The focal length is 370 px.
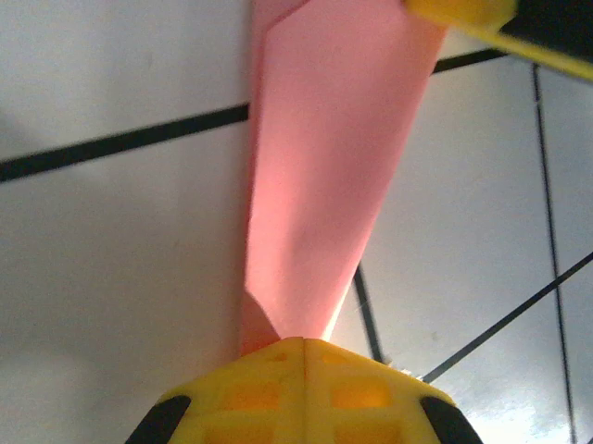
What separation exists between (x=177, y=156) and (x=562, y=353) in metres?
0.190

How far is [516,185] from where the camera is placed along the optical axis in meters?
0.140

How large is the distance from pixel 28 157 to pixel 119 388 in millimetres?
52

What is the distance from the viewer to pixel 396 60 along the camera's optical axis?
0.107 metres

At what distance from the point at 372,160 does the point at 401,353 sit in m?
0.064

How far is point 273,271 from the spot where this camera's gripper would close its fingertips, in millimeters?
23

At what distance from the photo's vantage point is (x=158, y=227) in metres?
0.081

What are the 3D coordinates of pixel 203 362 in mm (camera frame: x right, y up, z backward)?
(-22, -34, -89)

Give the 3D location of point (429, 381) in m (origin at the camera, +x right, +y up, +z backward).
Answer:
(0.047, -0.055, -0.127)

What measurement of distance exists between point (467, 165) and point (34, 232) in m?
0.125

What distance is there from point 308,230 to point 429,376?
0.073 meters

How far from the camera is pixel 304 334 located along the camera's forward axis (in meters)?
0.101

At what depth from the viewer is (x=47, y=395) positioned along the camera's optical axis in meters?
0.074

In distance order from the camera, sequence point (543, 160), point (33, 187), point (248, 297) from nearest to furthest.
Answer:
point (33, 187) < point (248, 297) < point (543, 160)

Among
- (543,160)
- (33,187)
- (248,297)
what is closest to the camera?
(33,187)

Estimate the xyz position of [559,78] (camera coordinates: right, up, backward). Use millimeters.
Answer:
(107, 59, -146)

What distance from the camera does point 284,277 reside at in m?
0.096

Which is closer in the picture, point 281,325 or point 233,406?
point 233,406

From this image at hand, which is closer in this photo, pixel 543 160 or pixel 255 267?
pixel 255 267

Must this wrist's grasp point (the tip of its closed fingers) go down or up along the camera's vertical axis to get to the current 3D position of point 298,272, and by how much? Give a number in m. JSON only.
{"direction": "up", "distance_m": 0.021}

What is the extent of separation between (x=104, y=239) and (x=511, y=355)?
157 mm

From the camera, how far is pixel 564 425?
0.578ft

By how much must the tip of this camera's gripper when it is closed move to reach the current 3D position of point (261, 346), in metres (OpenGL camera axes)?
(-0.010, 0.002, -0.001)

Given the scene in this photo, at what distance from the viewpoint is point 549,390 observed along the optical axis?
0.546 ft

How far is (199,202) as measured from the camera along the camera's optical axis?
0.278 feet

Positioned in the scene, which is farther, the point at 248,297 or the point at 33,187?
the point at 248,297

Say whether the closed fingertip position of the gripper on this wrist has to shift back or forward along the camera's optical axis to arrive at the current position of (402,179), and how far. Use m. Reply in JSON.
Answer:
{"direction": "forward", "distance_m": 0.019}
